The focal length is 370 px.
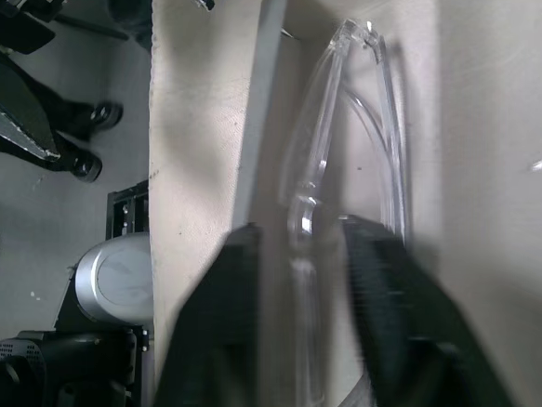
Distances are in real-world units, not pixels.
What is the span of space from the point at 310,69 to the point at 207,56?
68 millimetres

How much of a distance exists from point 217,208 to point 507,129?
110mm

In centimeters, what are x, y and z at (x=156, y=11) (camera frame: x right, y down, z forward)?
(-6.8, -11.5, 22.0)

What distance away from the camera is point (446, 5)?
12.4 cm

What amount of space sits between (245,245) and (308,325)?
54mm

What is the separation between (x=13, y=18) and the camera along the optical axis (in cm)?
16.1

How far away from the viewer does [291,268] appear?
127 mm

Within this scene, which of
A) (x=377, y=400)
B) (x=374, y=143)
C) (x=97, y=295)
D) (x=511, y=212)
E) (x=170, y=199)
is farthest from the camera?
(x=97, y=295)

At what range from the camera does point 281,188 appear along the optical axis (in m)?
0.128

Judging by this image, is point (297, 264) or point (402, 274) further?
point (297, 264)

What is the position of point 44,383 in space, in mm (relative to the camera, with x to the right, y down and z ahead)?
(-188, 149, 296)

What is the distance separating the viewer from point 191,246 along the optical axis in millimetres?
166

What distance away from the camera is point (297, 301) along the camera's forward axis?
0.410 ft

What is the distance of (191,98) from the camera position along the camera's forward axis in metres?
0.187

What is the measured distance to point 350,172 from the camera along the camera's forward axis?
0.414 feet

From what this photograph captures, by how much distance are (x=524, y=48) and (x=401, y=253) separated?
80mm

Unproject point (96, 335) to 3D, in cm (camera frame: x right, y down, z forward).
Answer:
(-16.7, 12.7, 34.6)

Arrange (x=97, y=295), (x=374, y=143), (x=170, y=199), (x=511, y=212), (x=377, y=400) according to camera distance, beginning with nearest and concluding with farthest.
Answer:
1. (x=377, y=400)
2. (x=511, y=212)
3. (x=374, y=143)
4. (x=170, y=199)
5. (x=97, y=295)

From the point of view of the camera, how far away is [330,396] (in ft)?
0.384

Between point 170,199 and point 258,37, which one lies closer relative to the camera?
point 258,37

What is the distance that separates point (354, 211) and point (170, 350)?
7.9 centimetres

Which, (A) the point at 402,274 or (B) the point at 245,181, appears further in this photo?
(B) the point at 245,181
